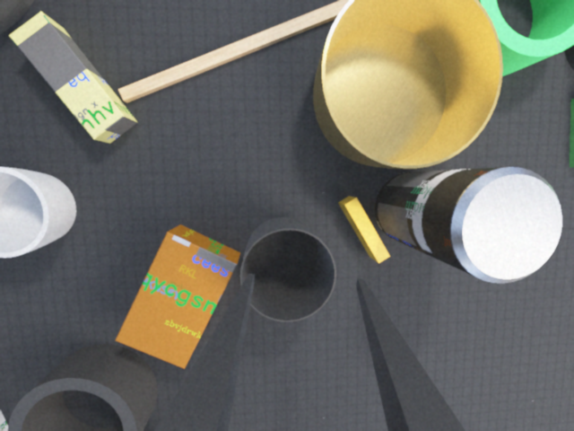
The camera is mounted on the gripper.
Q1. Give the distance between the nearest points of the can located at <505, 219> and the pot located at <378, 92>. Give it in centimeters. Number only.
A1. 0.5

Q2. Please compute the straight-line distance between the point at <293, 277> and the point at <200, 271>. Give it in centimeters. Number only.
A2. 8.7

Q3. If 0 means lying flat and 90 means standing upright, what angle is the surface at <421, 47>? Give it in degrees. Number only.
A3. 1

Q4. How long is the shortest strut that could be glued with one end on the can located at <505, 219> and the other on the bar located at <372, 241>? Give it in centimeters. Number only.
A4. 0.9

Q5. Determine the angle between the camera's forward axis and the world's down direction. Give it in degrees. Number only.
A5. 8

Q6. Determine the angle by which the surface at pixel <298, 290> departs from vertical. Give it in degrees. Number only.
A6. 2

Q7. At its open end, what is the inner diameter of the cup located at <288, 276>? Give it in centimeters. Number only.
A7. 6.6

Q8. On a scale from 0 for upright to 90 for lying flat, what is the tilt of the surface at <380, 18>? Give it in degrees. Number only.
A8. 6

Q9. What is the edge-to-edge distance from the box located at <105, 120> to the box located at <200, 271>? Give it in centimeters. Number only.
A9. 9.0

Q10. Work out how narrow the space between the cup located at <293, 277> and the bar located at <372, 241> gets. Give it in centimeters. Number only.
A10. 3.5

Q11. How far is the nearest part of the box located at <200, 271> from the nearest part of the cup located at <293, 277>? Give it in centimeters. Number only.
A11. 0.5

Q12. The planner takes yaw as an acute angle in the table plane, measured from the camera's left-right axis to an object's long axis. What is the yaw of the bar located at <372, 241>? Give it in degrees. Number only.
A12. 58

